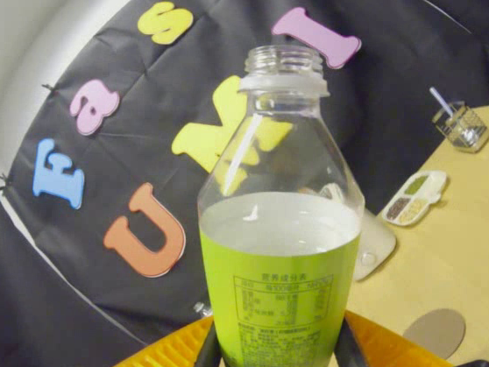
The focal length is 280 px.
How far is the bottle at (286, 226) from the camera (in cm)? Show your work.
Physical span: about 5.5 cm
Opposite edges: (198, 214), (358, 237)
Span in pixels = sqrt((358 - 198)^2 + (237 - 214)^2) = 162 px
Distance = focal length * physical span / span in pixels = 280 * 5.5 / 162 = 9.5 cm
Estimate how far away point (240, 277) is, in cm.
8.8
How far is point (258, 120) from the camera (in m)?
0.094
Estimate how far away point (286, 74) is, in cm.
8.9
